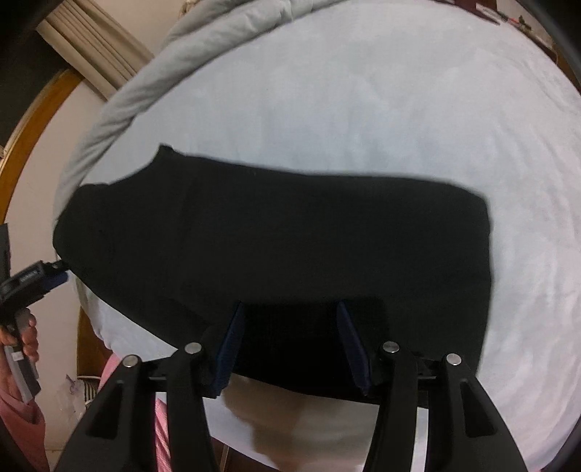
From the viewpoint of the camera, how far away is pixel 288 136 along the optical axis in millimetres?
227

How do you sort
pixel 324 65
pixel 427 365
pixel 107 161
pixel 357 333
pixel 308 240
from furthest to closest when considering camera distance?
1. pixel 107 161
2. pixel 324 65
3. pixel 308 240
4. pixel 357 333
5. pixel 427 365

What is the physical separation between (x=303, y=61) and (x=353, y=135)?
0.769ft

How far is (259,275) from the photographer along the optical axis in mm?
146

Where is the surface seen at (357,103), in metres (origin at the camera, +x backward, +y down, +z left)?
(-0.217, -0.171, -0.080)

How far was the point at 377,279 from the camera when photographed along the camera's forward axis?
12.6cm

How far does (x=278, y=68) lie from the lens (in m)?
0.305

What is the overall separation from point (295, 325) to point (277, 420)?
0.293ft

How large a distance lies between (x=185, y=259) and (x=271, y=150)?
14.4 centimetres

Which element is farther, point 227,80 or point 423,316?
point 227,80

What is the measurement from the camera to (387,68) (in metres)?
0.229

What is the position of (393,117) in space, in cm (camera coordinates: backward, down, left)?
(-19.4, -14.1, -11.3)

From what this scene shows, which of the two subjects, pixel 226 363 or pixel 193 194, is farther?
pixel 193 194

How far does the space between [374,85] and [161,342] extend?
0.398m

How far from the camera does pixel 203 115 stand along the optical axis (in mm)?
312

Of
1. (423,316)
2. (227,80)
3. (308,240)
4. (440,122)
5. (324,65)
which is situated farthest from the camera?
(227,80)

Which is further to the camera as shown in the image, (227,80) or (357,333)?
(227,80)

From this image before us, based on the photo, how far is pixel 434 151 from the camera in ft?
0.546

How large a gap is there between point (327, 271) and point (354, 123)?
170mm

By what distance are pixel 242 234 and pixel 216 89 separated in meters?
0.371

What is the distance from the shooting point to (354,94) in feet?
0.734

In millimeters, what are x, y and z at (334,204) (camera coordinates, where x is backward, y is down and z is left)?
(-149, -29, -31)

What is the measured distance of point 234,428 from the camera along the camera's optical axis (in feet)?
0.467
